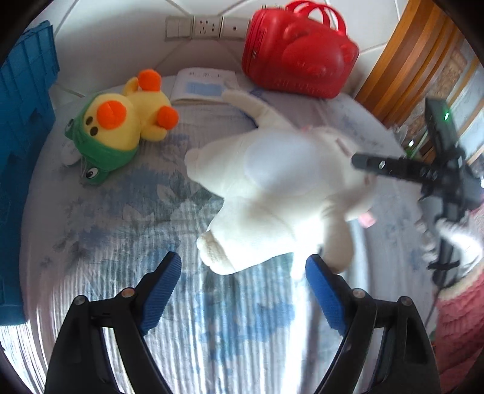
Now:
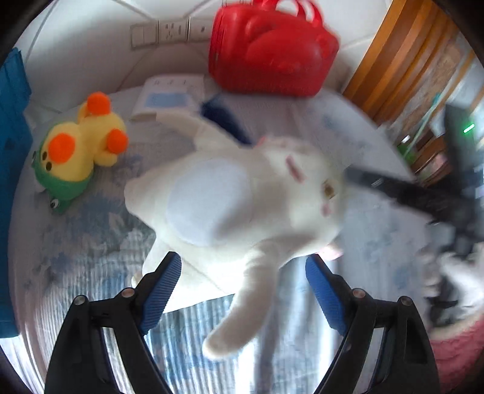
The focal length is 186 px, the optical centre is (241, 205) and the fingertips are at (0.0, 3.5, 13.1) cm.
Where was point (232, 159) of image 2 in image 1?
[299, 134]
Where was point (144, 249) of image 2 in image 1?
[197, 219]
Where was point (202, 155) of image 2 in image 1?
[271, 129]
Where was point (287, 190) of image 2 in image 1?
[341, 162]
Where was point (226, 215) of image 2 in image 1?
[303, 175]
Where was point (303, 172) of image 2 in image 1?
[349, 150]
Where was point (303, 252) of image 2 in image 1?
[353, 212]
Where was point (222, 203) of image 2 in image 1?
[299, 165]
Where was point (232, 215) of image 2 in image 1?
[308, 175]
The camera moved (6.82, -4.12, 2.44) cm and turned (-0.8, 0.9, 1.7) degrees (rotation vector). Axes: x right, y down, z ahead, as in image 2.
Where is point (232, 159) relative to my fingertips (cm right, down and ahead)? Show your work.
In image 1: (299, 134)
Lens distortion: too large to triangulate
Depth ≈ 16.6 cm
Right of the camera = (x − centre x) × depth ÷ focal length = (232 − 241) × 16.6 ÷ 186 = -0.8 cm
Down from the camera = (y − centre y) × depth ÷ focal length = (159 − 205) × 16.6 ÷ 186 = -4.1 cm
Offset = (right, down, depth) − fingertips = (-0.8, -4.1, 16.6) − (0.0, 3.5, 13.1) = (-0.8, -7.6, 3.5) cm
Would closing now pinch that exact spot? no
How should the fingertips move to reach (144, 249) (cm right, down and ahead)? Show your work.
In image 1: (197, 219)
Lens distortion: too large to triangulate
Depth ≈ 21.6 cm
Right of the camera ≈ -12.9 cm
Down from the camera ≈ 5.8 cm
Offset = (right, down, depth) − fingertips = (-12.9, 5.8, 21.6) − (0.0, 3.5, 13.1) = (-12.9, 2.3, 8.5) cm
Would closing now pinch that exact spot? no
